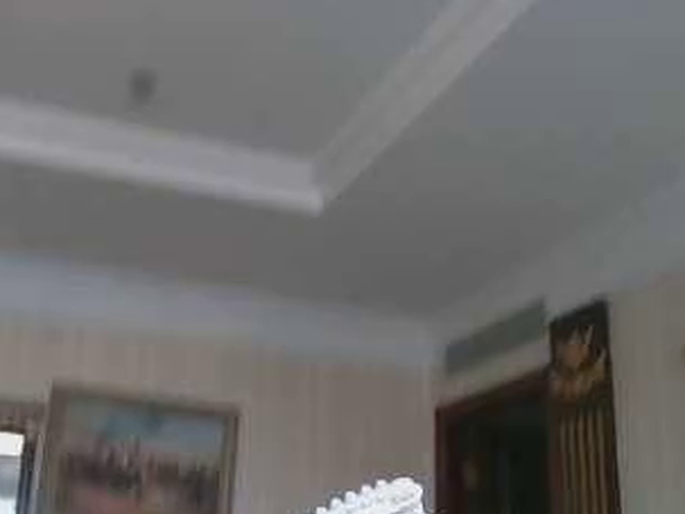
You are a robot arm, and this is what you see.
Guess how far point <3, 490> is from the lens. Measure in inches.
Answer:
129.0in
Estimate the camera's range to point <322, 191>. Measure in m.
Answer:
3.150m
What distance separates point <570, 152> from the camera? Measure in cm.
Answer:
283.8cm
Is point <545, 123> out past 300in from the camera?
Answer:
no
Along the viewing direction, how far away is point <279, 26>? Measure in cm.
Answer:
243.1cm
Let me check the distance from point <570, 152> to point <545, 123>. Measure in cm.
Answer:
20.1cm
